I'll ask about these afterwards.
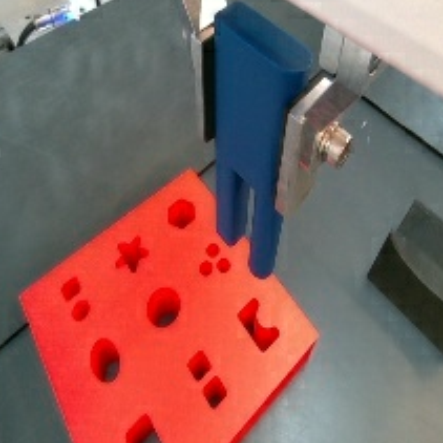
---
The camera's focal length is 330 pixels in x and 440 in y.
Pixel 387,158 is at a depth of 20.6 in.
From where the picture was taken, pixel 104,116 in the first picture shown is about 16.7 in away.
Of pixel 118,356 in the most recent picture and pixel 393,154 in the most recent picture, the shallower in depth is pixel 118,356 in the most recent picture.
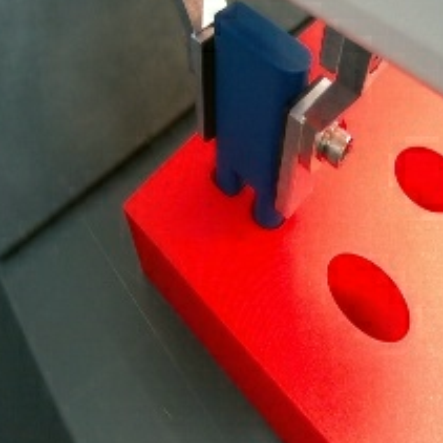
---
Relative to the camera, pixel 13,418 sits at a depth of 5.5 in.
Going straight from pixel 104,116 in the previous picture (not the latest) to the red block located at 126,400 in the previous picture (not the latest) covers 10.3 in.
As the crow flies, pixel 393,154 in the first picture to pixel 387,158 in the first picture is 0.6 in.
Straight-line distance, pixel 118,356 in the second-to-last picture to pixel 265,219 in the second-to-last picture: 10.4 in.
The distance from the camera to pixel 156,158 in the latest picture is 9.6 in.
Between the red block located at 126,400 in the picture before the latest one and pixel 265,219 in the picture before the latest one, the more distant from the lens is the red block located at 126,400 in the picture before the latest one.
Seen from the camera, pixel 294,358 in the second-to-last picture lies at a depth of 12.9 in.
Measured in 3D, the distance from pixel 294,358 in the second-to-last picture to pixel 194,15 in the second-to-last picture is 10.7 in.
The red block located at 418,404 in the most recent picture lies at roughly 4.7 in from the camera.
